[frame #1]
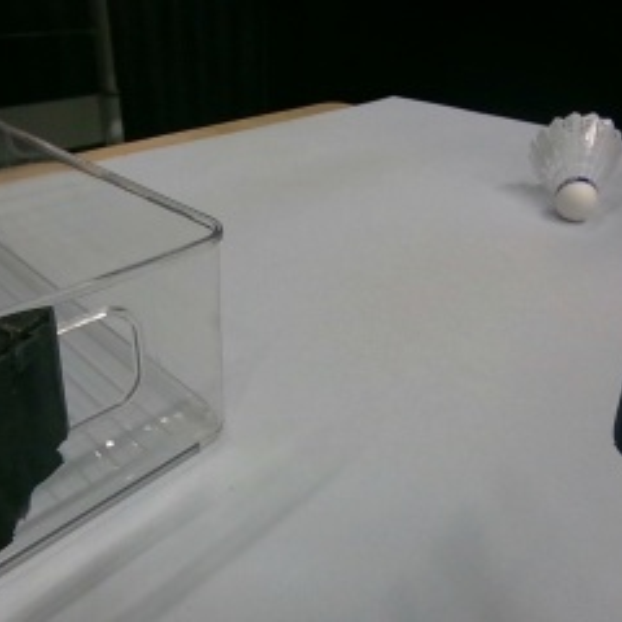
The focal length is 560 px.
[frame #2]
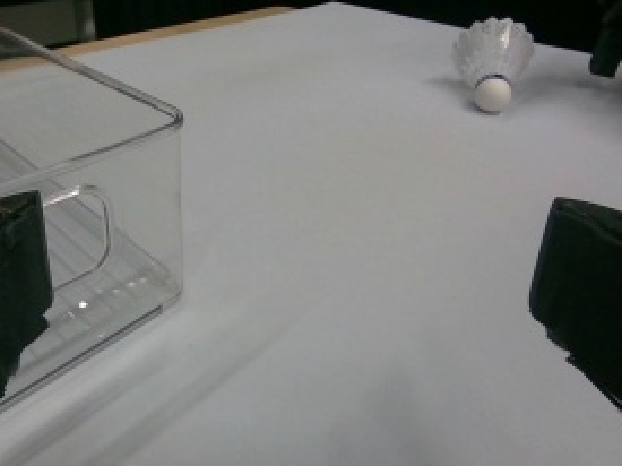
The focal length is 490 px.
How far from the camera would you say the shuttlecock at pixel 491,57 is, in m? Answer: 0.392
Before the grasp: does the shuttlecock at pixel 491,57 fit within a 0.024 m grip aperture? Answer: No.
